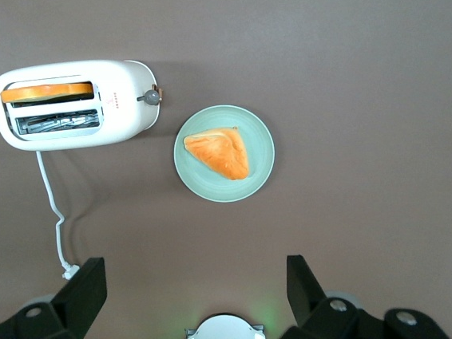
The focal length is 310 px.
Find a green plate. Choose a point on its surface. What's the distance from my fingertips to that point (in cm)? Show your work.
Where the fingertips would meet: pixel (199, 253), depth ≈ 15.5 cm
Green plate: pixel (254, 168), depth ≈ 63.3 cm
Ahead = object depth − fingertip depth = 63.3 − 15.5 = 47.8 cm
Right of the fingertips ≈ 8.4 cm
Down from the fingertips ≈ -1.1 cm
Straight-line distance = √(ahead² + right² + down²) = √(47.8² + 8.4² + (-1.1)²) = 48.5 cm
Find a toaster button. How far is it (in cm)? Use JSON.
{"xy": [152, 96], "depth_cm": 48.5}
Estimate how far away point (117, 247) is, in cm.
68.8
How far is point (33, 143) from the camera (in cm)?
47.2
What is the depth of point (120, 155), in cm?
64.0
